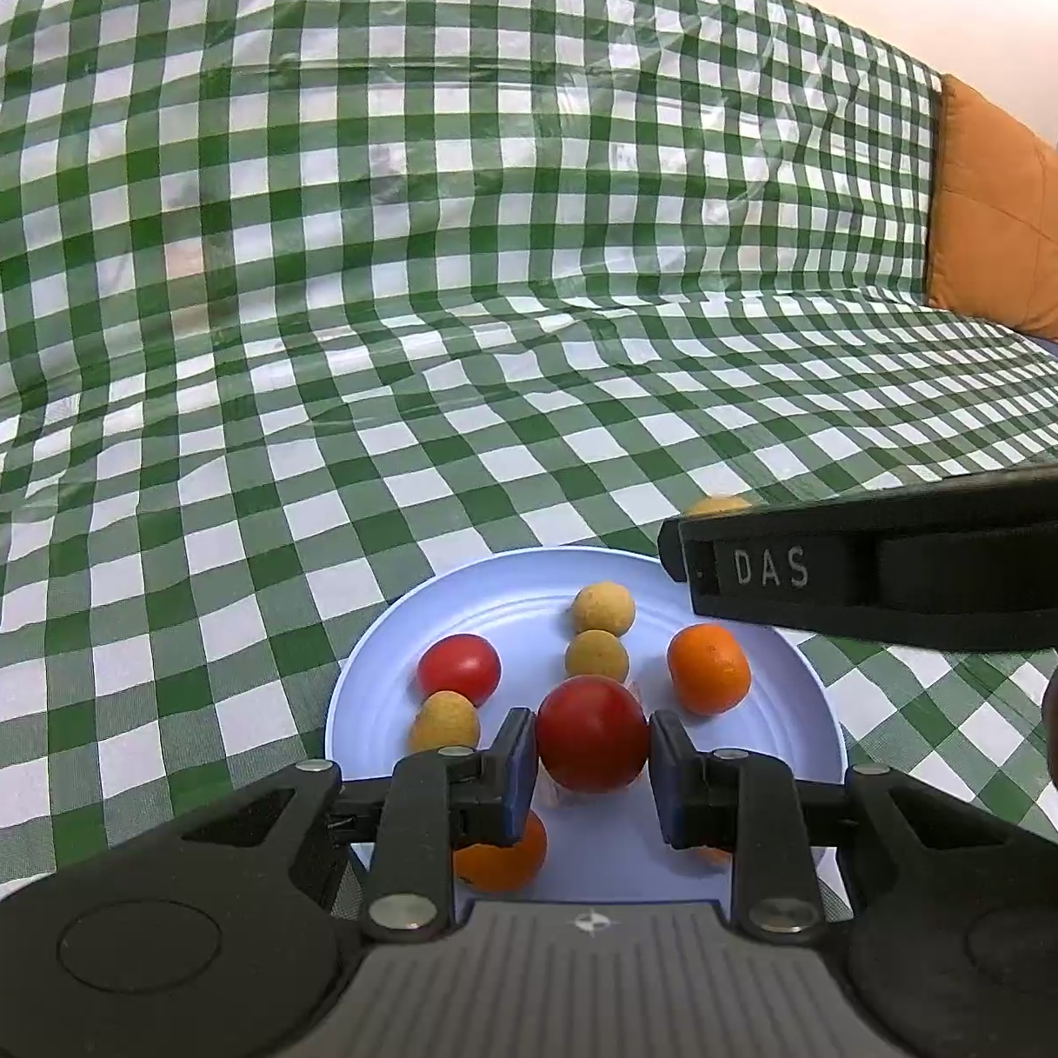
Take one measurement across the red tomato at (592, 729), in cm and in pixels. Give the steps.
Physical span ≈ 2.8 cm
Edge pixels: (592, 675), (592, 792)
Span in pixels = 792 − 675 = 117 px
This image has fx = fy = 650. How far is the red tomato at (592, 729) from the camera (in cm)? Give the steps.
Depth = focal length × physical span ÷ span in pixels = 650 × 2.8 ÷ 117 = 15.6 cm
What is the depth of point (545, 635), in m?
0.291
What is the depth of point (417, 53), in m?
0.419
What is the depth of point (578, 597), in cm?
29.1
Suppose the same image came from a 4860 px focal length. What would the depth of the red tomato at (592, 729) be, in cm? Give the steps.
Depth = focal length × physical span ÷ span in pixels = 4860 × 2.8 ÷ 117 = 116.3 cm
